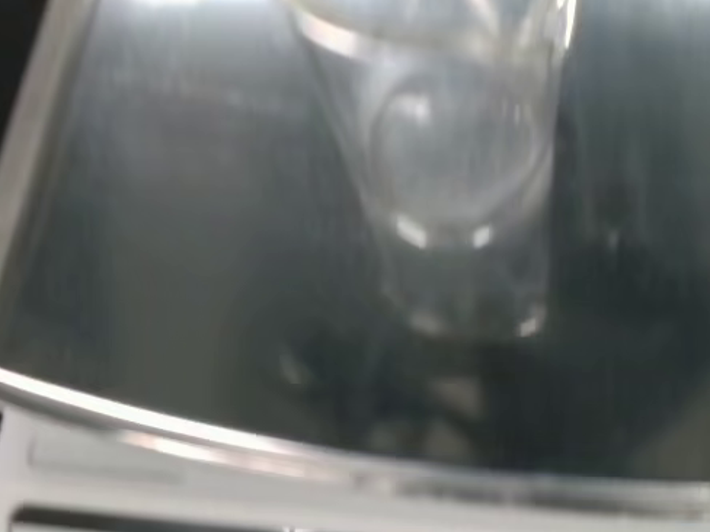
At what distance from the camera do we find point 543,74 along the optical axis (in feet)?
0.730

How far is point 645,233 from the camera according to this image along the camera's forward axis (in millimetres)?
205

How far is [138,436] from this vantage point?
20.2 cm

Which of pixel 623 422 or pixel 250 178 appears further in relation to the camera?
pixel 250 178

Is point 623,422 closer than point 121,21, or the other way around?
point 623,422

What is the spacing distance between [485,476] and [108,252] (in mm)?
105

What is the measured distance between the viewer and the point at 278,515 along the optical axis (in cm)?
21.2

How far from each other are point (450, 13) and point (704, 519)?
0.137m

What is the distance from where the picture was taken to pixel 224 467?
214 millimetres

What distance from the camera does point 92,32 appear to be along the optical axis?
0.237 meters

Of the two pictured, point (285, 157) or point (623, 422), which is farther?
point (285, 157)

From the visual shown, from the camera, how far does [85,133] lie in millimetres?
231

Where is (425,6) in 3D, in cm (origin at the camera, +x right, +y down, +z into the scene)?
(1.8, -6.8, 23.3)

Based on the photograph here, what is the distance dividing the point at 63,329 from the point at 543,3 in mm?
144

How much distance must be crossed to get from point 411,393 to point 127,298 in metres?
0.072

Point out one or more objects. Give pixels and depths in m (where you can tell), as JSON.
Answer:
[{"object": "pan", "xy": [147, 237], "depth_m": 0.222}, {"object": "beaker", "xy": [441, 135]}]

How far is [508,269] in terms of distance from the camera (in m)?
0.209

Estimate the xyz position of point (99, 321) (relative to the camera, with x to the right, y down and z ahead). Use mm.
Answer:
(-60, 13, 215)
